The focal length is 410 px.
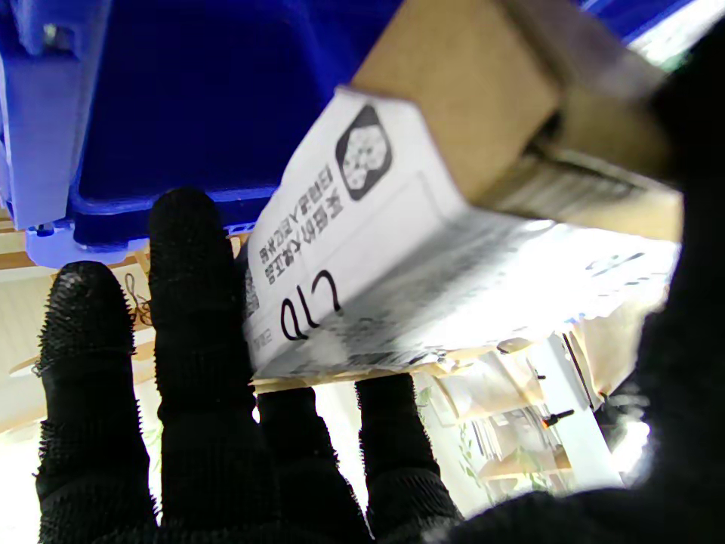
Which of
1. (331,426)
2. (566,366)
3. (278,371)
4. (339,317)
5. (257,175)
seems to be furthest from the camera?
(566,366)

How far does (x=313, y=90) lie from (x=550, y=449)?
1252 mm

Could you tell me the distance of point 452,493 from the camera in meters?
0.811

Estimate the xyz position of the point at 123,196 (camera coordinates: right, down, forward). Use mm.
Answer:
(-98, -31, 159)

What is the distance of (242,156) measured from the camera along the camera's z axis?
0.206 metres

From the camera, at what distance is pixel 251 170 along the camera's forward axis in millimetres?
206

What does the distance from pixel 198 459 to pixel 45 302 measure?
0.494m

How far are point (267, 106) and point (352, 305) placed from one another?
194 millimetres

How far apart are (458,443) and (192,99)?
0.892m

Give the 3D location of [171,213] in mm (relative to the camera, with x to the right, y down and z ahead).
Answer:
(-47, -14, 97)

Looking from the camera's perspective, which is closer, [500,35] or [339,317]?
[500,35]

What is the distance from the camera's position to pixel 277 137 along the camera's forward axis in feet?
0.738

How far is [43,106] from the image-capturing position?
0.074m

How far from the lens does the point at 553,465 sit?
117.5 centimetres

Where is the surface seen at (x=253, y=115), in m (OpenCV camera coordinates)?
(-0.060, -0.085, 0.219)

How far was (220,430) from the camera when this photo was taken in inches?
3.17

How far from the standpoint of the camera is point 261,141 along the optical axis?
21.7 cm

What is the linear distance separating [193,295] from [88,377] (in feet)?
0.113

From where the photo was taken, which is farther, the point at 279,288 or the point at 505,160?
the point at 279,288

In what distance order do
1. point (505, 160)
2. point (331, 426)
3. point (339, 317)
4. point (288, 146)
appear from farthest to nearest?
point (331, 426), point (288, 146), point (339, 317), point (505, 160)

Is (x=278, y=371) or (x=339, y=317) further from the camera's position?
(x=278, y=371)

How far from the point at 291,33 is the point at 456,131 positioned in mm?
253

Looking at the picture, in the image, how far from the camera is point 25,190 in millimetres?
97
